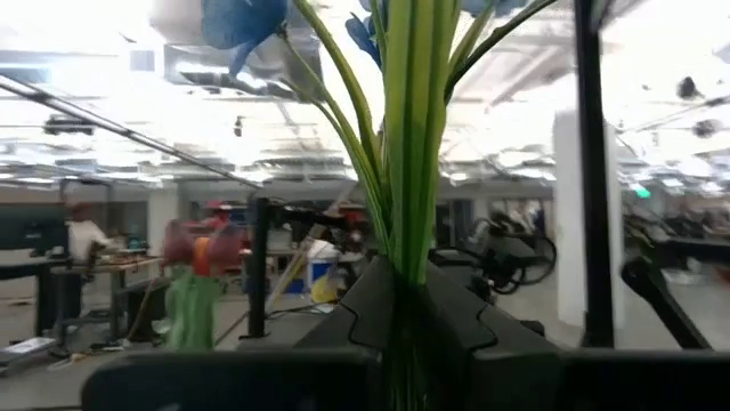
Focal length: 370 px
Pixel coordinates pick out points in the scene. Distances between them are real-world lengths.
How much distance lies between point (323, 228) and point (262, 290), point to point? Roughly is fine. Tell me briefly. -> The distance of point (323, 228) from point (262, 290) is about 34 centimetres.
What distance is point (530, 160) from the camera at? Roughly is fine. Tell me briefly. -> The camera's distance to point (530, 160) comes out to 438 centimetres.
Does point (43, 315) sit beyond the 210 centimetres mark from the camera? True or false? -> true
